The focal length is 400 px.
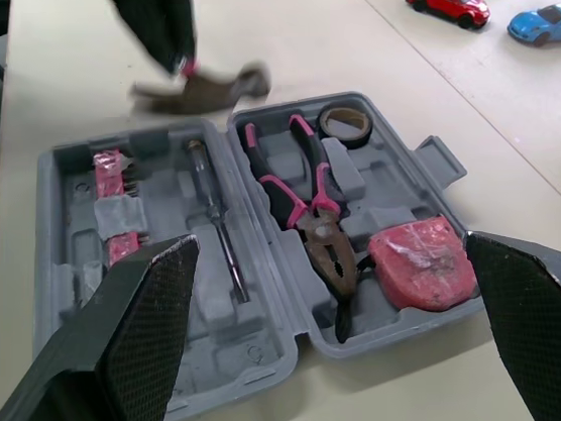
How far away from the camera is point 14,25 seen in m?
0.421

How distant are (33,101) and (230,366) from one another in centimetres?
29.3

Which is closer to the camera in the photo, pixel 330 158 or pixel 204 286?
pixel 204 286

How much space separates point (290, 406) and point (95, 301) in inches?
5.98

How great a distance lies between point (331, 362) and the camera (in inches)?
8.04

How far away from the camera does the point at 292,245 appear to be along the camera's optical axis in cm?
23.9

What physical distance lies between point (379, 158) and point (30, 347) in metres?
0.251

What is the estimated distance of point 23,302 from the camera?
0.230 metres

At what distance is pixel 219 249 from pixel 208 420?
91 mm

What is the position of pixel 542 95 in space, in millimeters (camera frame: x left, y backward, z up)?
(-257, -374, 113)

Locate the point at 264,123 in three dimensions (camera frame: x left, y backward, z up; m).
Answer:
(0.012, -0.315, 0.069)

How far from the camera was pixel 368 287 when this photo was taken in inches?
9.04

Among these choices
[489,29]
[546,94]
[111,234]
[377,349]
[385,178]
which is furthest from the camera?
[489,29]

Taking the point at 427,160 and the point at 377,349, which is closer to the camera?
the point at 377,349

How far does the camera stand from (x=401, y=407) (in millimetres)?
190

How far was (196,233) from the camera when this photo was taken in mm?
243

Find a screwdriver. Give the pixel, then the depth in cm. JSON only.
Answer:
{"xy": [208, 186], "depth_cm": 27.1}

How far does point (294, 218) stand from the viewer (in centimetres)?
24.9
